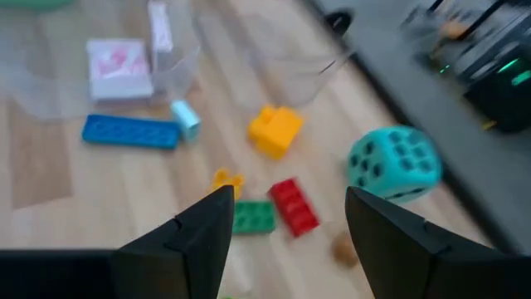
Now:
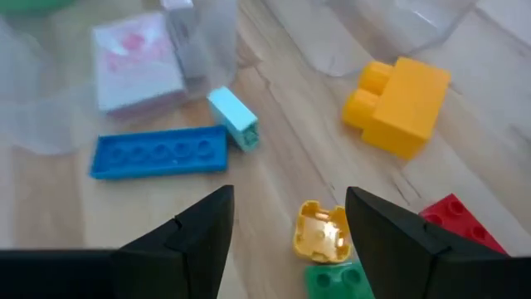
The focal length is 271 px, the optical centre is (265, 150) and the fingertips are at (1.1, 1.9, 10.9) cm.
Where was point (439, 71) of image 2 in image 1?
[298, 117]
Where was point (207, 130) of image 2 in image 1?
[165, 124]
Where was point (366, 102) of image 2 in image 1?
[260, 126]
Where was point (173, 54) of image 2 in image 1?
[148, 73]
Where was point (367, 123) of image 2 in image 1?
[259, 137]
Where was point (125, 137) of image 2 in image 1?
[107, 117]
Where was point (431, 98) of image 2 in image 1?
[291, 130]
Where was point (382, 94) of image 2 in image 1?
[268, 123]
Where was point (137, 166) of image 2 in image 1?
[114, 137]
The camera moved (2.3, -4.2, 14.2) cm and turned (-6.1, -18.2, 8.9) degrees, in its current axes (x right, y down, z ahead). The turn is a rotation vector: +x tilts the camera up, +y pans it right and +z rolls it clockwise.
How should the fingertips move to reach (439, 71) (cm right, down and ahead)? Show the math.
Same point in image 1: (298, 117)
Lens distortion: small
With the camera's turn undone = (298, 117) rotated by (6.1, 18.2, -8.9) degrees = (385, 70)
Disparity in x = 385 - 439 = -54 px
Pixels from centre = 385 - 265 = 120 px
Depth = (focal length * move right - pixels from centre * move ahead) / disparity = (271 * 2.3 - 120 * 14.2) / (-54) = (623.3 - 1704) / (-54) = -1080.7 / (-54) = 20.0 cm
Right of the camera ≈ 13.0 cm
Down from the camera ≈ -5.9 cm
From the fingertips = (right, down, depth) - fingertips = (13.0, -5.9, 20.0) - (1.1, 1.9, 10.9) = (11.9, -7.8, 9.1) cm
If I closed now, would that point be between the fingertips? no
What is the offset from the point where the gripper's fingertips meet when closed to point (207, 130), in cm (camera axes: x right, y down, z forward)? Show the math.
Same point in image 1: (165, 124)
Lens distortion: small
With the camera's turn undone = (165, 124) rotated by (6.1, 18.2, -8.9) degrees = (250, 106)
Disparity in x = 250 - 207 = 43 px
Pixels from centre = 250 - 265 = -15 px
Depth = (focal length * move right - pixels from centre * move ahead) / disparity = (271 * 2.3 - (-15) * 14.2) / 43 = (623.3 - (-213)) / 43 = 836.3 / 43 = 19.4 cm
Right of the camera = (x - centre x) * depth / focal length = (207 - 265) * 19.4 / 271 = -4.2 cm
Down from the camera = (y - centre y) * depth / focal length = (130 - 150) * 19.4 / 271 = -1.4 cm
From the fingertips = (right, down, depth) - fingertips = (-4.2, -1.4, 19.4) - (1.1, 1.9, 10.9) = (-5.3, -3.3, 8.5) cm
If I closed now, would that point be between the fingertips? no
